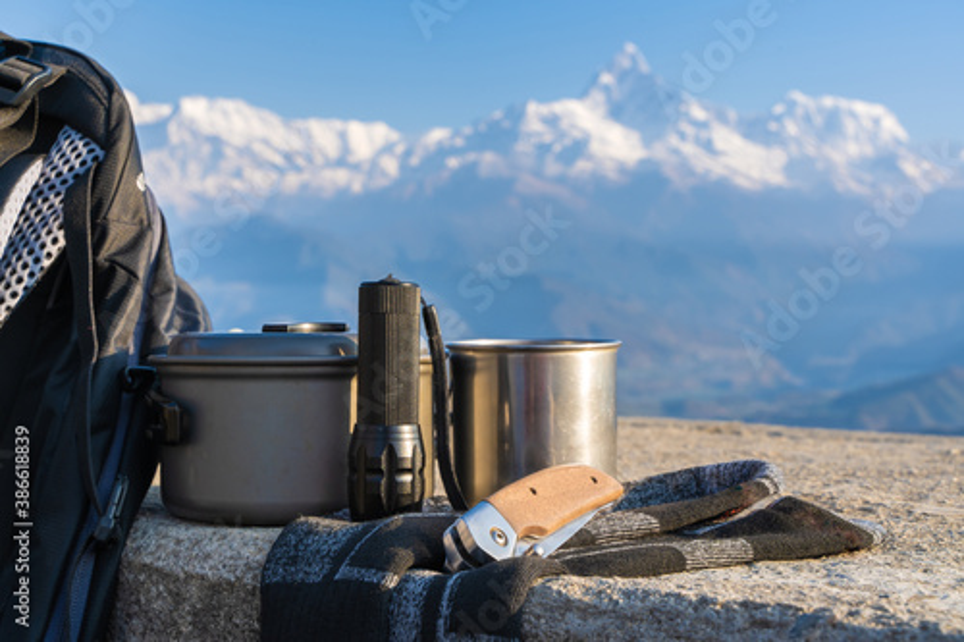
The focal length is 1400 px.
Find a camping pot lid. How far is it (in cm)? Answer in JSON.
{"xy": [267, 342], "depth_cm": 64.4}
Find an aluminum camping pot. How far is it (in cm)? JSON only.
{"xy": [263, 423], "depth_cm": 64.6}
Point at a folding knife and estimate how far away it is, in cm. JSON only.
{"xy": [529, 515], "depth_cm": 60.1}
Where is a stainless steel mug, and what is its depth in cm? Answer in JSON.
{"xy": [531, 409], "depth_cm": 67.1}
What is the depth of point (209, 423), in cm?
65.4
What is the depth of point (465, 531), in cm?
59.0
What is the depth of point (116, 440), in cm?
68.1
